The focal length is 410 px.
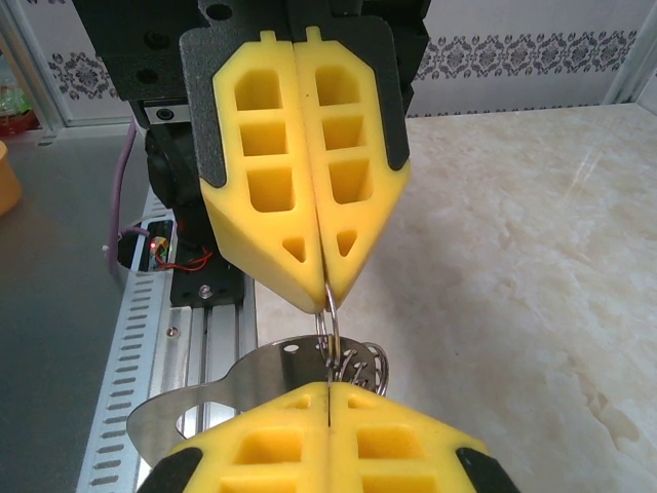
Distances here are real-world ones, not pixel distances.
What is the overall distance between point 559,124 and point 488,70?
0.158 meters

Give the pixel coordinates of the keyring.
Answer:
(331, 313)

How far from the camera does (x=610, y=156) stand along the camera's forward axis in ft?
1.968

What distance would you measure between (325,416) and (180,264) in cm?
38.0

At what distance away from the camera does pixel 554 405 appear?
327mm

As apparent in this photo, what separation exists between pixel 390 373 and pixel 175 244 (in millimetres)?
273

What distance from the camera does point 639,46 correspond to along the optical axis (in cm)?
72.5

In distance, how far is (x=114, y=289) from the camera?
40.6cm

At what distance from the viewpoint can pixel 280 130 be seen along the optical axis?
9.6cm

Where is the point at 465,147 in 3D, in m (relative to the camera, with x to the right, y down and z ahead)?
(0.208, -0.157, 0.611)

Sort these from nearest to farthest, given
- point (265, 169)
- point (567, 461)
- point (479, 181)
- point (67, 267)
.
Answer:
1. point (265, 169)
2. point (567, 461)
3. point (67, 267)
4. point (479, 181)

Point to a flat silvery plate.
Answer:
(221, 395)

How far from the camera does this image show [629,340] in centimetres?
37.2

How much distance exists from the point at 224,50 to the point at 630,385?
0.407 meters

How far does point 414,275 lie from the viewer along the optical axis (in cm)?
42.6

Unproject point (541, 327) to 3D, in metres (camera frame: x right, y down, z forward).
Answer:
(0.202, 0.073, 0.382)

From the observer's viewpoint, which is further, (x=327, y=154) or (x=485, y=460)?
(x=327, y=154)

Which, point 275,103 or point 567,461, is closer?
point 275,103

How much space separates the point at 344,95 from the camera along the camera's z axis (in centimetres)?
10.6
